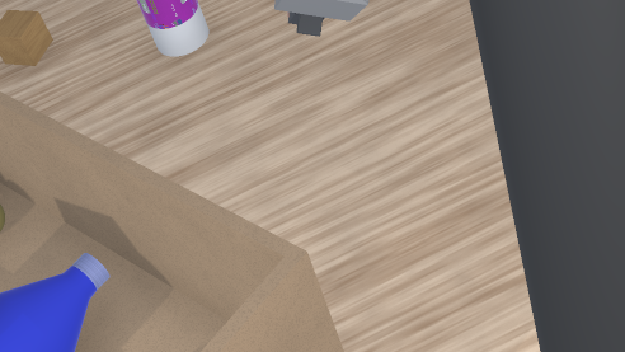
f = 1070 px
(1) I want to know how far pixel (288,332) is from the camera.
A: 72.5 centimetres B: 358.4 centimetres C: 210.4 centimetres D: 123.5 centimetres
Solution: A
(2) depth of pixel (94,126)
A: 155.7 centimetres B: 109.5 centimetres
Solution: B
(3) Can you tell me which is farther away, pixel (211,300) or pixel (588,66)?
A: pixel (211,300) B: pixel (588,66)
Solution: A
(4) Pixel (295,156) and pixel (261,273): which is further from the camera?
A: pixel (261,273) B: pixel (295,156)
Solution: B
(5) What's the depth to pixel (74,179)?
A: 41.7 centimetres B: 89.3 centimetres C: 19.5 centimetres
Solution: B
